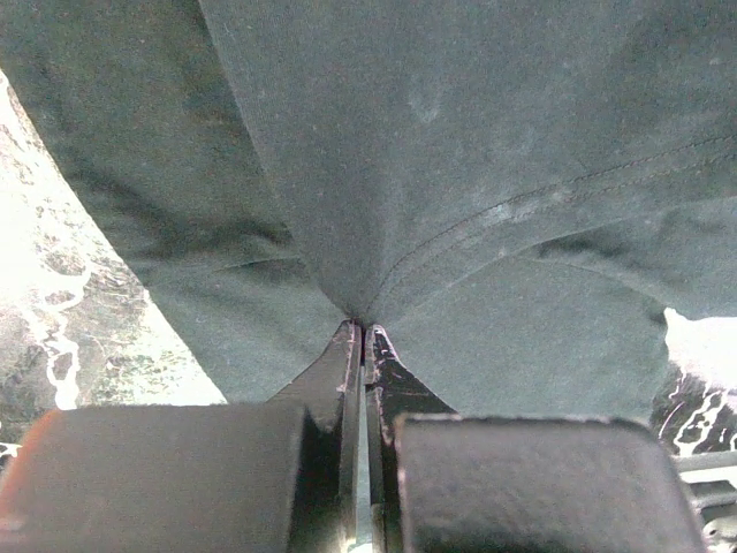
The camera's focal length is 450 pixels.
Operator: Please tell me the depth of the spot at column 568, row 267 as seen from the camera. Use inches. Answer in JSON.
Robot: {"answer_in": 8.2}
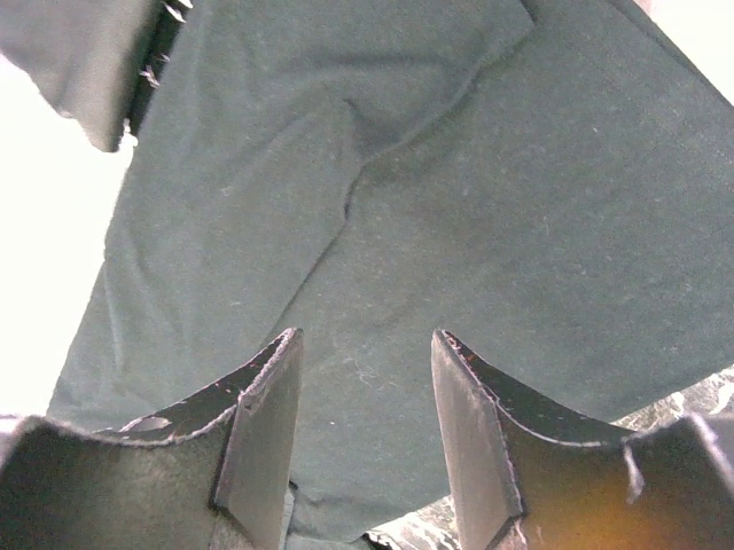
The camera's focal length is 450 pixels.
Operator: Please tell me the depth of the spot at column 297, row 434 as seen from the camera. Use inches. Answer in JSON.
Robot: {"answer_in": 15.5}
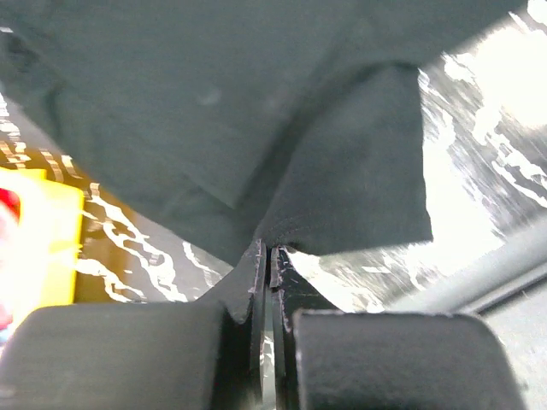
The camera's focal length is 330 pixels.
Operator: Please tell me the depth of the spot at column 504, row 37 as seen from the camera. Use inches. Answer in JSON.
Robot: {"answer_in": 8.6}
